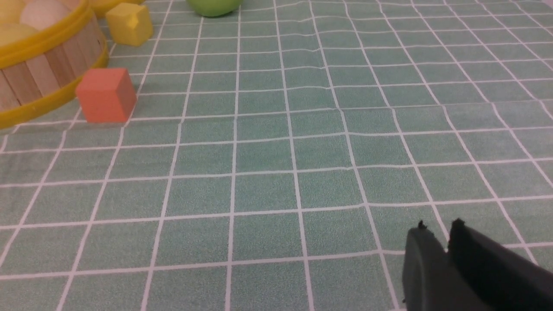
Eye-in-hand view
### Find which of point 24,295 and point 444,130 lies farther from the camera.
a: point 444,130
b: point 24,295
a

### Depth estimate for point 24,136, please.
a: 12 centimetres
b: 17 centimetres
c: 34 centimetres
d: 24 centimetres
c

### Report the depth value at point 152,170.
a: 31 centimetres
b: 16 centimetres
a

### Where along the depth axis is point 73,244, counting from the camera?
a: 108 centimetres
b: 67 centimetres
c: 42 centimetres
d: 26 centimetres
d

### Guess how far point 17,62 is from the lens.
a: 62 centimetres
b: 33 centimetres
b

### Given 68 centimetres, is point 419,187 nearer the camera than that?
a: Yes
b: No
a

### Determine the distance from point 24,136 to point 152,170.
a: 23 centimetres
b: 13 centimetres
b

